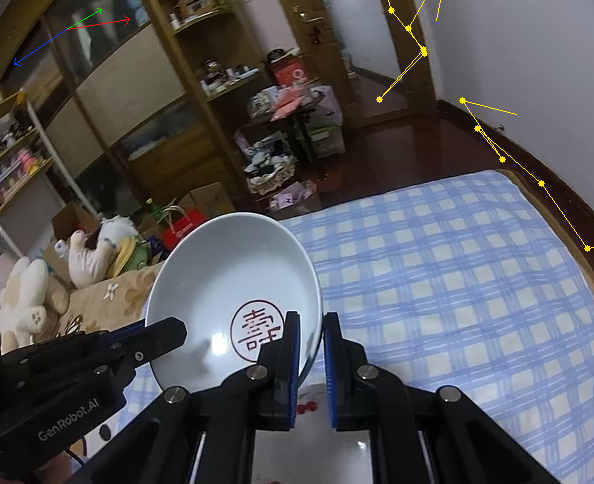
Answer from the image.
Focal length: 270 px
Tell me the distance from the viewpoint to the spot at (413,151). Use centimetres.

148.6

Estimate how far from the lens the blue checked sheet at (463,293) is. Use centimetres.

31.3

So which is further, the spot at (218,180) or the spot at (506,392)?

spot at (218,180)

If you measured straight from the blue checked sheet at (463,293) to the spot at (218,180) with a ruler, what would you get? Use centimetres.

148.0

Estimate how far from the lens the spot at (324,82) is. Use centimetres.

166.4

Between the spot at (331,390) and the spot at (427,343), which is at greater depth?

spot at (427,343)

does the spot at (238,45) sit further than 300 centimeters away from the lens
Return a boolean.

False

